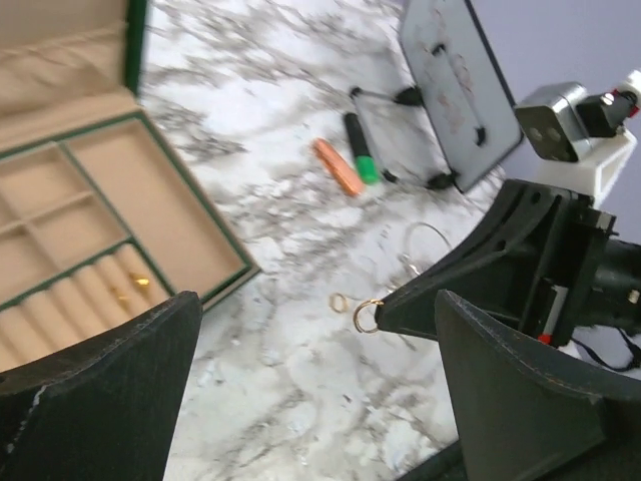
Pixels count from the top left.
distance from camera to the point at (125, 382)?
9.6 cm
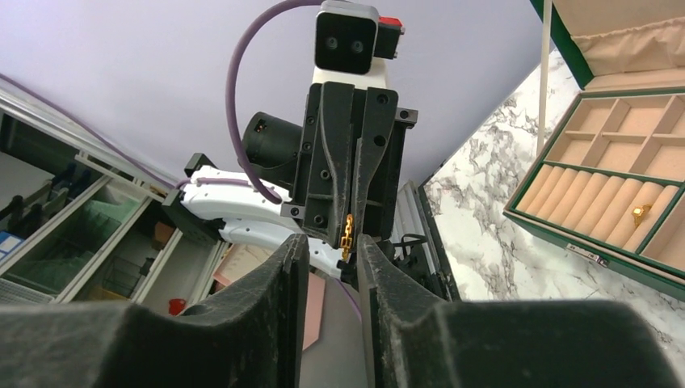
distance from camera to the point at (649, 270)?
25.8 cm
